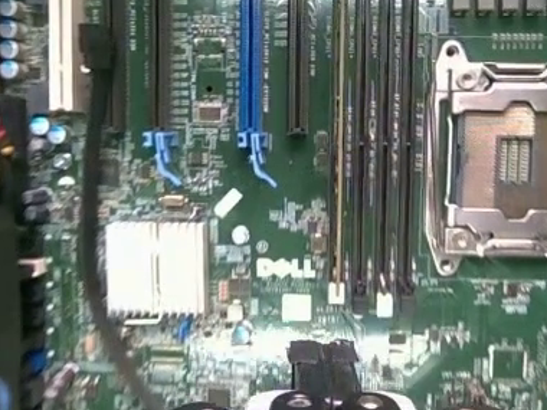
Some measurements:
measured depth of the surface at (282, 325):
26.3 centimeters.
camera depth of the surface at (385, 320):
25.9 centimeters.
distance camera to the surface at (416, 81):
24.6 centimeters.
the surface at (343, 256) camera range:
25.4 centimeters.
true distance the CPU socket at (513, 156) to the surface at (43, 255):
21.9 centimeters.
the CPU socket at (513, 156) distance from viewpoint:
24.4 centimeters.
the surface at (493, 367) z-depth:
25.7 centimeters.
